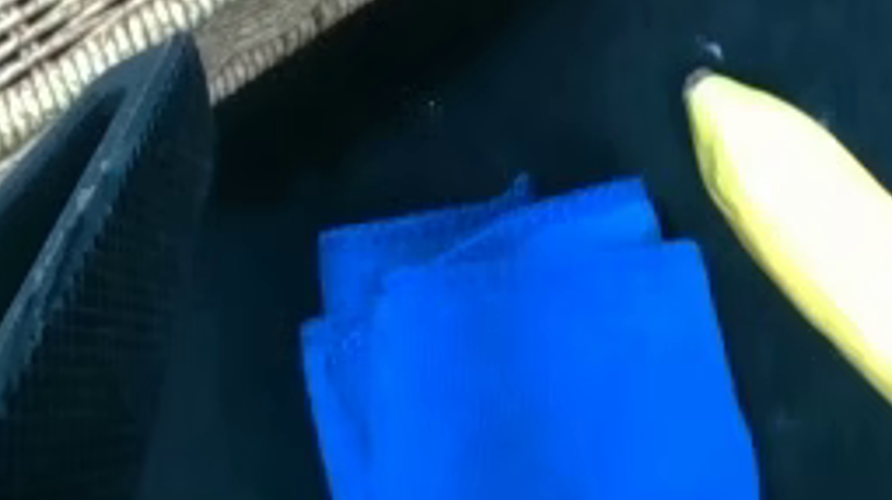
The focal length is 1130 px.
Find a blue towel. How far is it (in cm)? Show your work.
Position in the image: (529, 417)
Endpoints: (335, 497), (742, 426)
Size in pixels = √((742 - 335)² + (497 - 426)²) = 413 px
True size ≈ 9.0 cm
Distance = focal length × true size / size in pixels = 1130 × 9.0 / 413 = 24.6 cm
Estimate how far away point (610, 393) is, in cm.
24.0
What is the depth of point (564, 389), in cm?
23.6
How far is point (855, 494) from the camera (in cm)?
27.7
